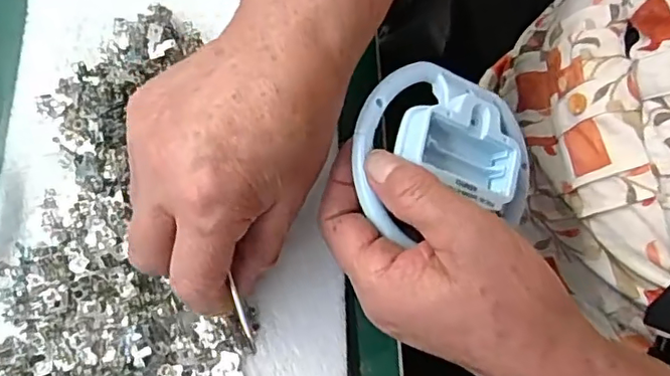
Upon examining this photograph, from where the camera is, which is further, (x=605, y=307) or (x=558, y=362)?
(x=605, y=307)

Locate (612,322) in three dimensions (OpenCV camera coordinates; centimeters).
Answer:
(18.4, 8.9, 39.2)

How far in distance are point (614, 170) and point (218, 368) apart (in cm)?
24.7

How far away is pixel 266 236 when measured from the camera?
273mm

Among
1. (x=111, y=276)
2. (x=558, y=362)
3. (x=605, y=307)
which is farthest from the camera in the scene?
(x=605, y=307)

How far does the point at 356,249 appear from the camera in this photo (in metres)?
0.261

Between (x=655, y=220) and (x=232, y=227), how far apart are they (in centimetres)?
24.5

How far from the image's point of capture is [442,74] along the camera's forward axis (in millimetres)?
299

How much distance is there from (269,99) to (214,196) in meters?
0.046

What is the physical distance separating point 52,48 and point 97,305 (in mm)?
166

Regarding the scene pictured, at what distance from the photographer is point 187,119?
23.9 centimetres

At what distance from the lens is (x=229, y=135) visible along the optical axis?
9.21 inches

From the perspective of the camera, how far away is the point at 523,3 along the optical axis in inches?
22.31

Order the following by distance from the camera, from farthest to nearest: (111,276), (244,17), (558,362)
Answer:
(111,276)
(244,17)
(558,362)

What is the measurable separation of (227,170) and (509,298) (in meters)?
0.121

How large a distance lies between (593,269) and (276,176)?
24.6cm

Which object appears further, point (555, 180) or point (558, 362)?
point (555, 180)

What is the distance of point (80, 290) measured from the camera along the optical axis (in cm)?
29.2

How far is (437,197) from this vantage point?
9.67 inches

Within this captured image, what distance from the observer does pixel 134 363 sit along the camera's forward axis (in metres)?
0.276

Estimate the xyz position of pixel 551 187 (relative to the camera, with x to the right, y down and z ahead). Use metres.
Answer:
(0.147, 0.000, 0.400)

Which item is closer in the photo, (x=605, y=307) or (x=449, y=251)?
(x=449, y=251)

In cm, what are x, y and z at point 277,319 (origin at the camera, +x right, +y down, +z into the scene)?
(-2.9, 6.6, 29.6)
